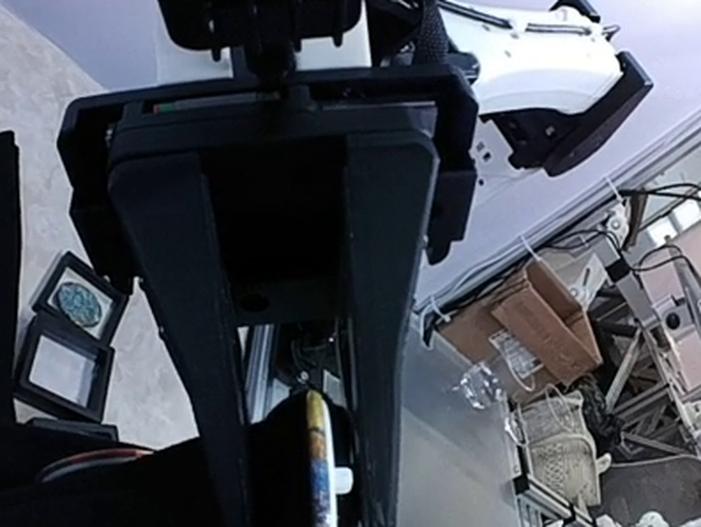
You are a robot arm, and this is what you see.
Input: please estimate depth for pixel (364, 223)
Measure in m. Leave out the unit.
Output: 0.119
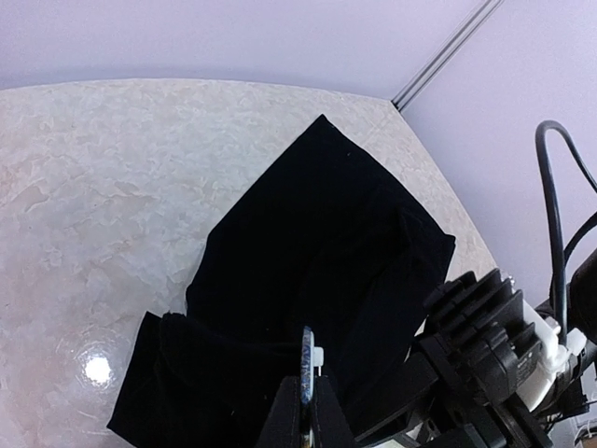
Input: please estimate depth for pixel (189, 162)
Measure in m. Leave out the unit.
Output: 0.387
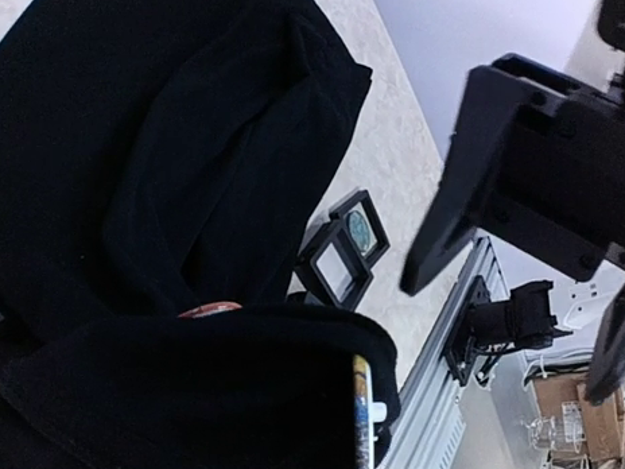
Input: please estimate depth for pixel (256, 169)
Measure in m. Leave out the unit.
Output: 0.363
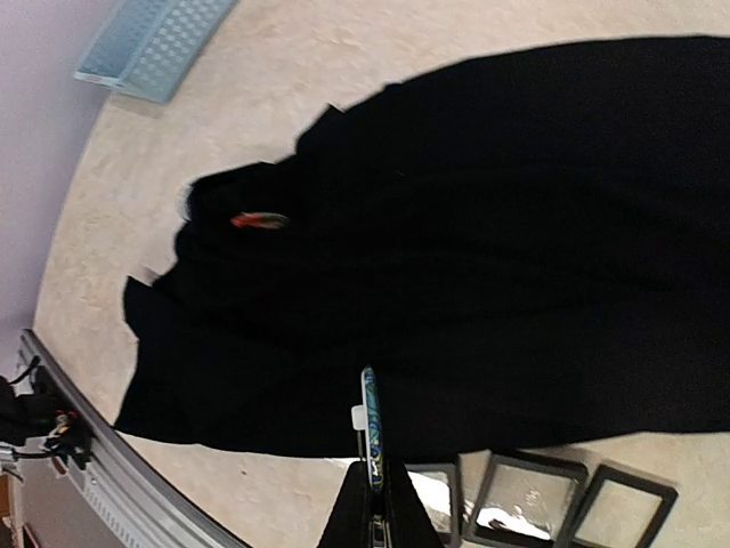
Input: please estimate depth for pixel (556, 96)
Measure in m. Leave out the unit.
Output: 0.261
